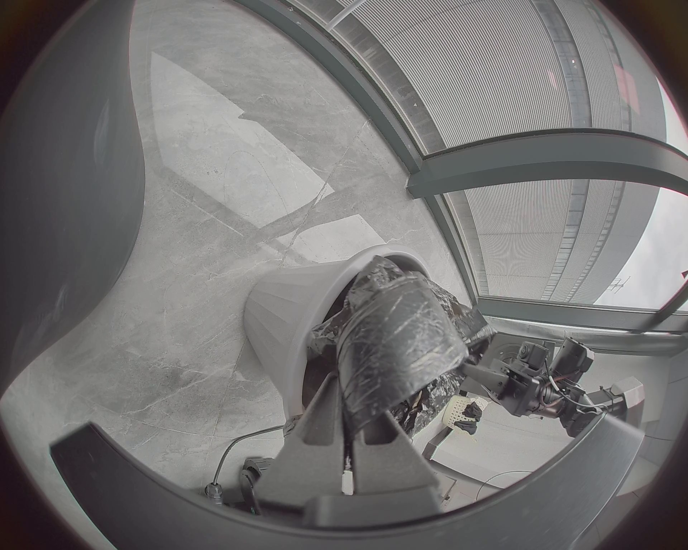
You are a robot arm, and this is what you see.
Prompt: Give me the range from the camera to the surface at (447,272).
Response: 36.9 inches

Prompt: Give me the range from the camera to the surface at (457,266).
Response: 42.1 inches

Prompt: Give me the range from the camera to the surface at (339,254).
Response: 17.1 inches

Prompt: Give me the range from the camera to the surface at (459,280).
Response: 43.7 inches

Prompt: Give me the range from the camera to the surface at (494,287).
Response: 49.1 inches

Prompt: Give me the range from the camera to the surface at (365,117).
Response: 18.6 inches

